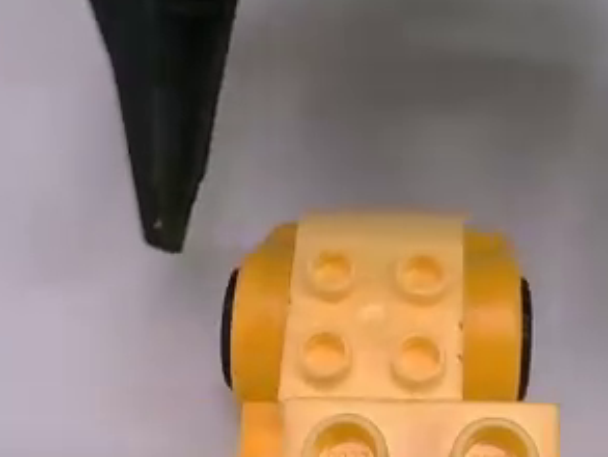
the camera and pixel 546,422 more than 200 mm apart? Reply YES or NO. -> NO
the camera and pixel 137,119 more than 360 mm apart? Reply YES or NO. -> NO
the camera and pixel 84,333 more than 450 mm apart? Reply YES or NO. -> NO
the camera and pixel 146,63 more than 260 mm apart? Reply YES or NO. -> NO
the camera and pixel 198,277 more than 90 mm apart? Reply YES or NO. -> YES
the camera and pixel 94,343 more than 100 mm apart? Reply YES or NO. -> YES
